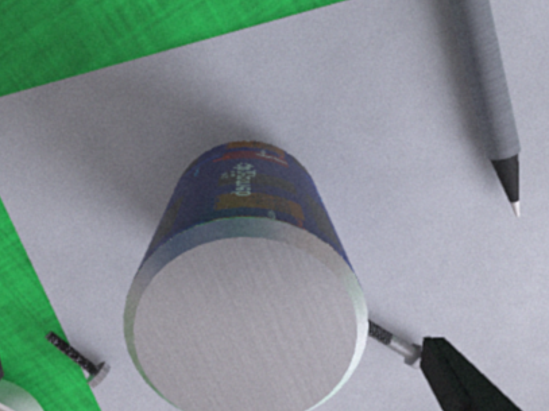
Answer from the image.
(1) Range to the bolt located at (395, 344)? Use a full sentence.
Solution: The bolt located at (395, 344) lies at roughly 26.5 centimetres from the camera.
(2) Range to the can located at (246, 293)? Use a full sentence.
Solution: The can located at (246, 293) lies at roughly 13.6 centimetres from the camera.
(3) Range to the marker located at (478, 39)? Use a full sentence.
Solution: The marker located at (478, 39) lies at roughly 20.9 centimetres from the camera.
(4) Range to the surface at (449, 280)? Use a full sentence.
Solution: The surface at (449, 280) lies at roughly 26.4 centimetres from the camera.
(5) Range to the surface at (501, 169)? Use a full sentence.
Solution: The surface at (501, 169) lies at roughly 23.2 centimetres from the camera.
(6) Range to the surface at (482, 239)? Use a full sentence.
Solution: The surface at (482, 239) lies at roughly 25.7 centimetres from the camera.
